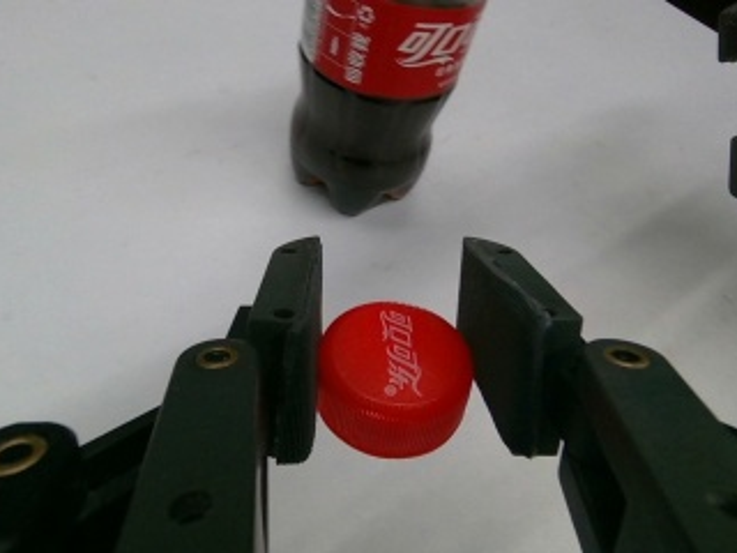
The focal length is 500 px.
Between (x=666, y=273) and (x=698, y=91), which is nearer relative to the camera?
(x=666, y=273)

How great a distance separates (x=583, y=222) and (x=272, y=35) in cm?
20.8

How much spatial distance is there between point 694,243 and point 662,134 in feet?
0.303

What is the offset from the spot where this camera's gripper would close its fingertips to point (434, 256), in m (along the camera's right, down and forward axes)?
(0.022, -0.016, 0.110)

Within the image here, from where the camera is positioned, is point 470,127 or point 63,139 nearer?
point 63,139

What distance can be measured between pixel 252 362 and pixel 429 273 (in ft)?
0.501

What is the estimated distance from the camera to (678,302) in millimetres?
240

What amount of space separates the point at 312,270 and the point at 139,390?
0.331 ft

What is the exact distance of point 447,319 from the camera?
20.7cm

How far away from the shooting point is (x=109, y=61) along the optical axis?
0.834ft

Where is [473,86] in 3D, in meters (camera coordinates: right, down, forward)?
(0.064, -0.117, 0.310)

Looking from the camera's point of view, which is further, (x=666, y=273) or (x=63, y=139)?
(x=666, y=273)

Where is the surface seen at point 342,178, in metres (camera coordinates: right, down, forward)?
(-0.011, -0.040, 0.205)

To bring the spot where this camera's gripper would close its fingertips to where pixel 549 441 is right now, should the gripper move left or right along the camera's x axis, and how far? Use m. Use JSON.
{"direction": "right", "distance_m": 0.023}

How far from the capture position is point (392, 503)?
0.161 m

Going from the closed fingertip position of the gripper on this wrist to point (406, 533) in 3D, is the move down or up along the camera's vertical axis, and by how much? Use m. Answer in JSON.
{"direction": "down", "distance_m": 0.073}

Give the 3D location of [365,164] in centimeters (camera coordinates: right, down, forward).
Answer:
(-0.2, -4.5, 20.0)

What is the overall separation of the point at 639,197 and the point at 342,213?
0.564ft

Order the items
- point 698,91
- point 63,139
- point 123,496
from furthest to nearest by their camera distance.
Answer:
point 698,91 → point 63,139 → point 123,496

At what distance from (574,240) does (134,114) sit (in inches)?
8.76

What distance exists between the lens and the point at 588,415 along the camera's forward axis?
0.071 meters

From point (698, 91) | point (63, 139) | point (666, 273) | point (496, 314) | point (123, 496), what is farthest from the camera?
point (698, 91)

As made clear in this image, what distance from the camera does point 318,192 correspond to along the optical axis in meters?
0.232

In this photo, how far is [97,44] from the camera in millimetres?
259

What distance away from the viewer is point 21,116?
0.221m

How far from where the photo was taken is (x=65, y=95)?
9.20 inches

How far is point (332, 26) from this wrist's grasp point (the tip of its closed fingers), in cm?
10.1
